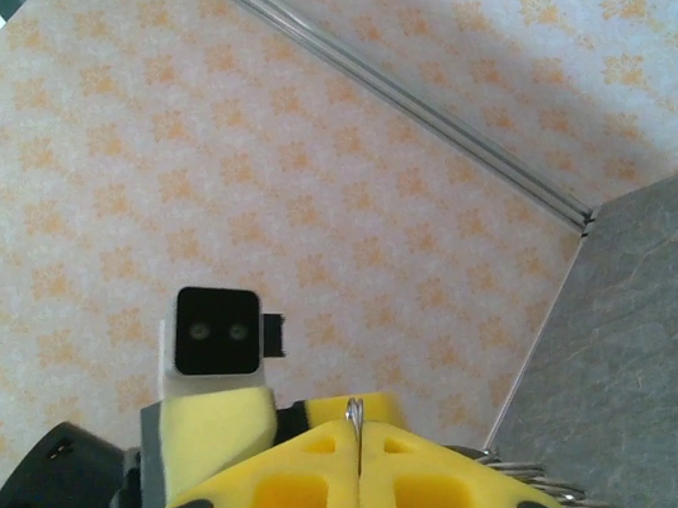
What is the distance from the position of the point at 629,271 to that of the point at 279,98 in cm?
57.8

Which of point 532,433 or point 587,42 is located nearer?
point 587,42

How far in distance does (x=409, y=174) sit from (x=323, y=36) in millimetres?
267

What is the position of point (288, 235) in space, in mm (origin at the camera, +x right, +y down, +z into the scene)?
(-78, -29, 784)

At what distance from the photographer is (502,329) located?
0.814 metres

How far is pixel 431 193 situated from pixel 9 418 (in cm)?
69.8

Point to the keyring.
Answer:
(356, 418)

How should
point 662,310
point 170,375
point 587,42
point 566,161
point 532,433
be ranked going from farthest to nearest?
point 566,161, point 532,433, point 587,42, point 662,310, point 170,375

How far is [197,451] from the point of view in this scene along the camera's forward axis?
5.70 inches

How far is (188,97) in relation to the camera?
794mm

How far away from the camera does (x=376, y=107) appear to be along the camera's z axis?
0.839 meters

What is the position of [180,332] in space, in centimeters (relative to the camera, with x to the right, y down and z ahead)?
(-7.0, 3.5, 22.4)

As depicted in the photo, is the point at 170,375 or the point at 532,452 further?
the point at 532,452

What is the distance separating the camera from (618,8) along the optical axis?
0.505m

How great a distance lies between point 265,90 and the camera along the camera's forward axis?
81.5 cm

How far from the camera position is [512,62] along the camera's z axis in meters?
0.655

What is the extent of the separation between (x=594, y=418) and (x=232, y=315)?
0.457 meters

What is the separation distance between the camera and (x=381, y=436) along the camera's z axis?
0.083 metres
